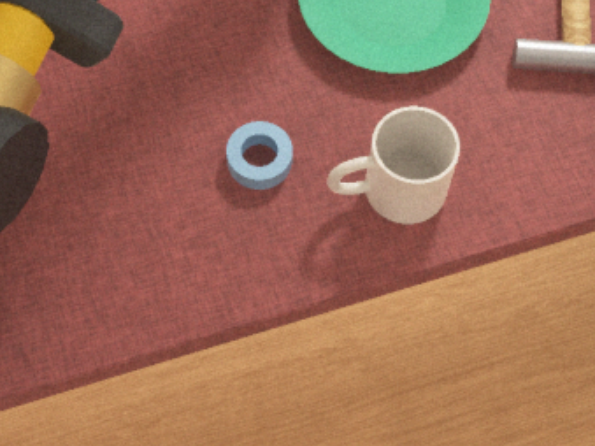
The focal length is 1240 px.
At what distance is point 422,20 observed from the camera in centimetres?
114.3

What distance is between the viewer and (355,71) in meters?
1.124

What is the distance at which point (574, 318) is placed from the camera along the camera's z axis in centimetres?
196.8

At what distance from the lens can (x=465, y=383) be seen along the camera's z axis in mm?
1919

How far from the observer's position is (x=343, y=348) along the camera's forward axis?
6.353 feet

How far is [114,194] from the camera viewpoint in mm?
1066

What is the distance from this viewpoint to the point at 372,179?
1.031 meters
